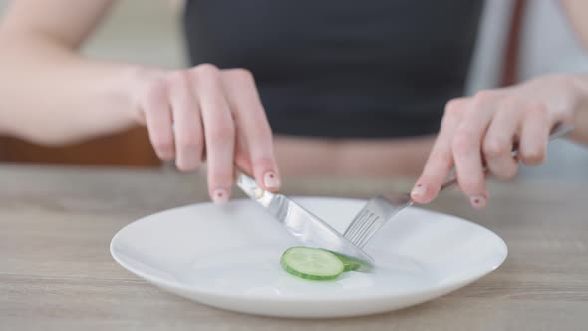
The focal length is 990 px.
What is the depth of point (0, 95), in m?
0.941
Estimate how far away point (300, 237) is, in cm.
68.7
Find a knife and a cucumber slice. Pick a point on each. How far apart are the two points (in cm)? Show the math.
Knife: pixel (303, 222), depth ≈ 67.9 cm
Cucumber slice: pixel (311, 263), depth ≈ 61.0 cm
Offset across the image ≈ 2.2 cm
Depth offset = 67.9 - 61.0 = 6.9 cm
Straight-line distance = √(offset across the image² + depth offset²) = √(2.2² + 6.9²) = 7.2 cm
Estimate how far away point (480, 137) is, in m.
0.719
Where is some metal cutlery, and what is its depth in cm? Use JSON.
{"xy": [400, 202], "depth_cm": 69.6}
